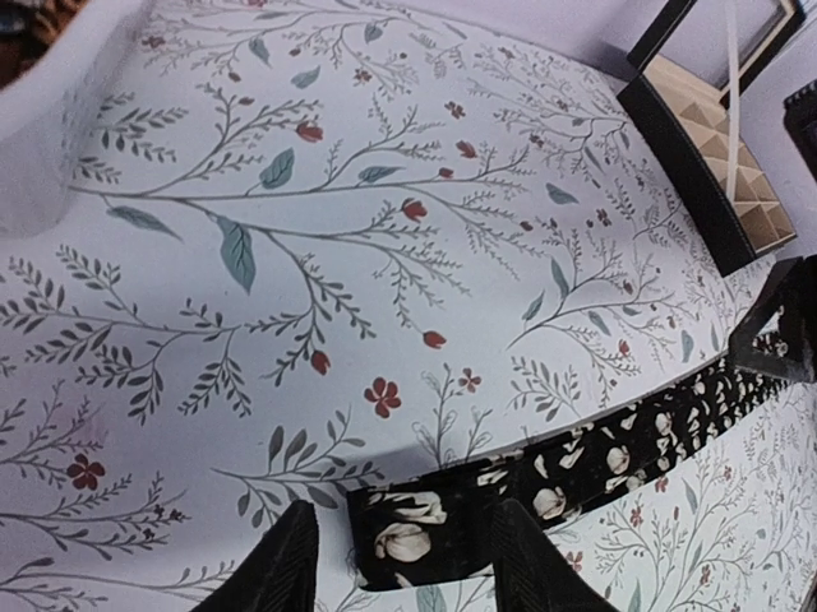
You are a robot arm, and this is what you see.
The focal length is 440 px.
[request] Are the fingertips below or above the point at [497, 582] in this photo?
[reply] In the photo, the fingertips are above the point at [497, 582].
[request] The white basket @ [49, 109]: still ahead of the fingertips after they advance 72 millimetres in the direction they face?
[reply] No.
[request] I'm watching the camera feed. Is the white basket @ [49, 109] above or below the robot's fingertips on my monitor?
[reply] In the camera image, the white basket @ [49, 109] is above the robot's fingertips.
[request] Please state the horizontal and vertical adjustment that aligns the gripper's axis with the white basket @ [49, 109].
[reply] It's 0.104 metres left and 0.099 metres up in the gripper's frame.
